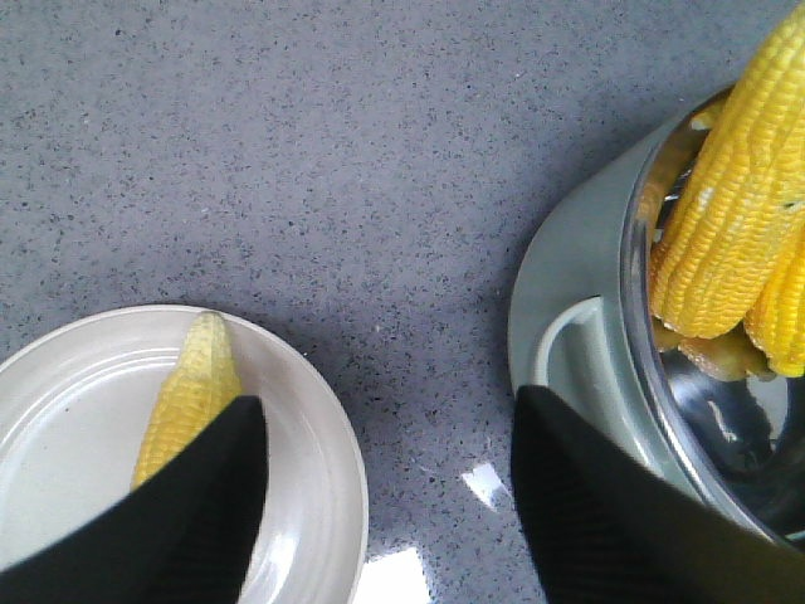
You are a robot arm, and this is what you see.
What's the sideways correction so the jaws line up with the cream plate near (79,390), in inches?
5.9 to the left
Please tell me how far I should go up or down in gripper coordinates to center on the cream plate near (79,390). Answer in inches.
3.8 down
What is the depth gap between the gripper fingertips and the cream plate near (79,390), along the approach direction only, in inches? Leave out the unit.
6.7
